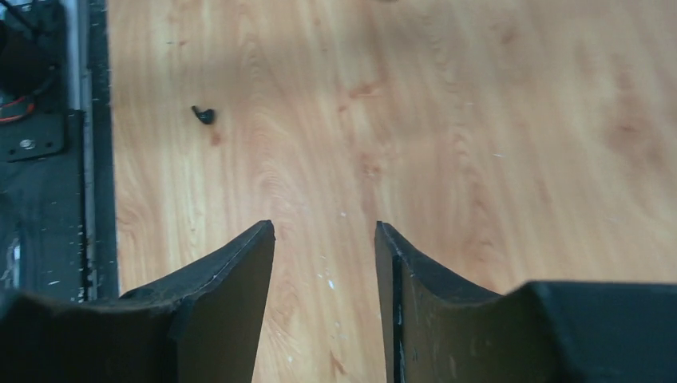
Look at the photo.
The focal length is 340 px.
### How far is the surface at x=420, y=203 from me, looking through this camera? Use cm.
35.3 centimeters.

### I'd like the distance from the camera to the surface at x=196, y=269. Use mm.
93 millimeters.

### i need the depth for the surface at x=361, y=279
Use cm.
33.8 centimeters.

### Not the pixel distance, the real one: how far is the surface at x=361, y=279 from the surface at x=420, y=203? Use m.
0.098 meters.

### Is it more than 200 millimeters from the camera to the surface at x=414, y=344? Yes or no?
No.

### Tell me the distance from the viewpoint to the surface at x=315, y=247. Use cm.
34.6 centimeters.

